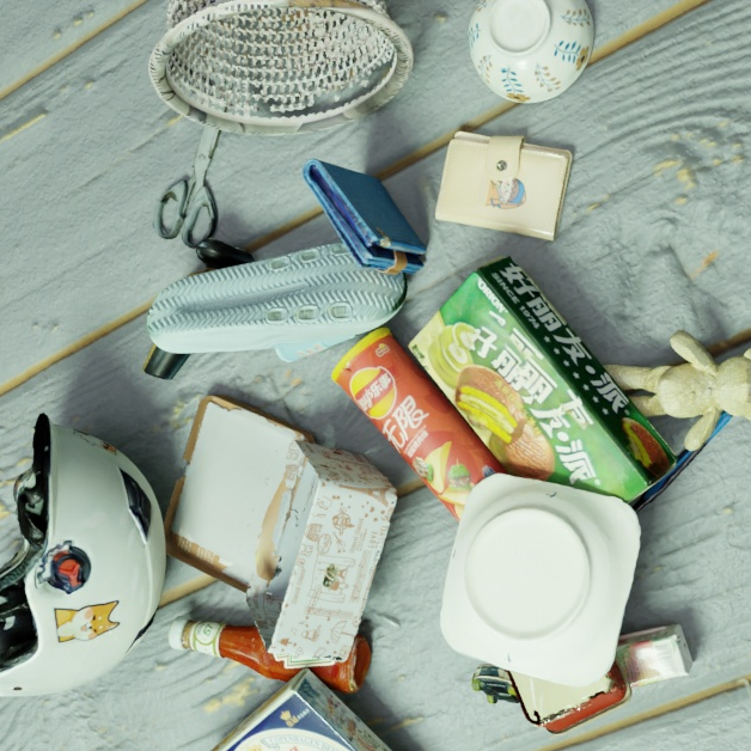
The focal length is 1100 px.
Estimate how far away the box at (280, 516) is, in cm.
106.2
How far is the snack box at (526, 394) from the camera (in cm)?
97.1
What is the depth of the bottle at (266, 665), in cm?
109.4
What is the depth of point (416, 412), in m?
0.982
